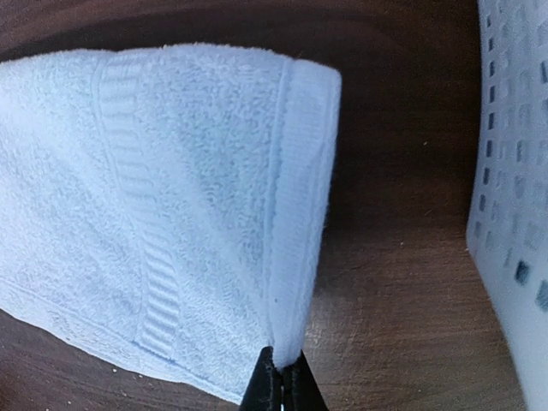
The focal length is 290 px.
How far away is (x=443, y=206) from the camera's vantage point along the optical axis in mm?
117

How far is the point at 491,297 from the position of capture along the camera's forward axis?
7.6 centimetres

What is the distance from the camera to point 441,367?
0.451ft

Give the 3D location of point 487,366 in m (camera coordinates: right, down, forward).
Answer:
(0.140, 0.108, 0.137)

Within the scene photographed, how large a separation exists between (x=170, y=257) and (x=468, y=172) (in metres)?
0.142

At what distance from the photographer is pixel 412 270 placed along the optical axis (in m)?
0.124

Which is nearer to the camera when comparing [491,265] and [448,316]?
[491,265]

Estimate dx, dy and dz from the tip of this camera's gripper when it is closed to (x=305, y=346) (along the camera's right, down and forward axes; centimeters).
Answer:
(1.2, 1.9, 4.5)

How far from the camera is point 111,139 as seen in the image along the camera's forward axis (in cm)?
11.2

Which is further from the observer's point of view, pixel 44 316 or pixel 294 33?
pixel 44 316

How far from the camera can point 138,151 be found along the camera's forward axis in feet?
0.370

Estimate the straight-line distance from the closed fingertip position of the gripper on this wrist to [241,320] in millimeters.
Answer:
37

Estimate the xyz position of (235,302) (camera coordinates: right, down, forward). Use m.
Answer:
(-0.019, 0.044, 0.122)

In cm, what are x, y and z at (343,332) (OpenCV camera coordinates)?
(3.3, 6.5, 13.4)

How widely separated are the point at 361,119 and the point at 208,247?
0.082 meters

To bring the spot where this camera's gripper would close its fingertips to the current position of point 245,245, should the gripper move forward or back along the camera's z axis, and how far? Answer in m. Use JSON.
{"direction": "forward", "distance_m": 0.019}

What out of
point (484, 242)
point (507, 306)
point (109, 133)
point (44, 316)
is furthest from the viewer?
point (44, 316)

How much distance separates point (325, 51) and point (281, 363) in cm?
11.5

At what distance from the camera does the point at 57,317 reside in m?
0.143

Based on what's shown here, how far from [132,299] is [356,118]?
139 millimetres

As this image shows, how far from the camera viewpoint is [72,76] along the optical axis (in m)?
0.107

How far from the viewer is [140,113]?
0.352 ft

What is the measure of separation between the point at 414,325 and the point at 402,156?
0.088 m

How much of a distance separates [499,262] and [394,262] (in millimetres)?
55

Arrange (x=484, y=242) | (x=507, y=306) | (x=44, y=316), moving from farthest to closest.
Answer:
(x=44, y=316)
(x=484, y=242)
(x=507, y=306)

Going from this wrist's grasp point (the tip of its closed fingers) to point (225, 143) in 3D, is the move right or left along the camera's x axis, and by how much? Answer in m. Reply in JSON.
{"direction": "left", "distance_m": 0.021}

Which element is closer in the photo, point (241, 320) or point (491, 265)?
point (491, 265)
